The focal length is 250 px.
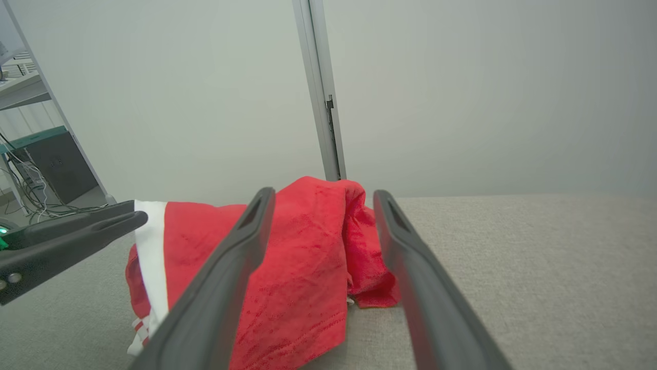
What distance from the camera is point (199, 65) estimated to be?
0.689 m

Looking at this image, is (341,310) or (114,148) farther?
(114,148)

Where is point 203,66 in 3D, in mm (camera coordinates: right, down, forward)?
(-346, -323, 688)

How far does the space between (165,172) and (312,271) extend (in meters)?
0.951

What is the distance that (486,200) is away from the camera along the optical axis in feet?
1.237

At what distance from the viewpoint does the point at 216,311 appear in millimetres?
59

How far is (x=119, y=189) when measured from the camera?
1027 mm

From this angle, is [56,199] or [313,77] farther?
[56,199]

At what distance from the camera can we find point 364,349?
0.199 m

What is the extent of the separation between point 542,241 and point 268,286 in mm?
299

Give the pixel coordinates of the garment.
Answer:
[302,256]

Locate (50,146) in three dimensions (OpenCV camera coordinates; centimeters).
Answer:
(-205.3, -27.3, 176.1)

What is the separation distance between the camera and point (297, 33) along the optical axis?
1.950 feet

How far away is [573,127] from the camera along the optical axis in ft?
1.759

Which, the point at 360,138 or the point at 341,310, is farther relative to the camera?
the point at 360,138

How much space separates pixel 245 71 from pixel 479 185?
688 mm

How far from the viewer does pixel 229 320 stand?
6.3cm

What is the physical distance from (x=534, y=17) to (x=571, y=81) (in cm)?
15.4
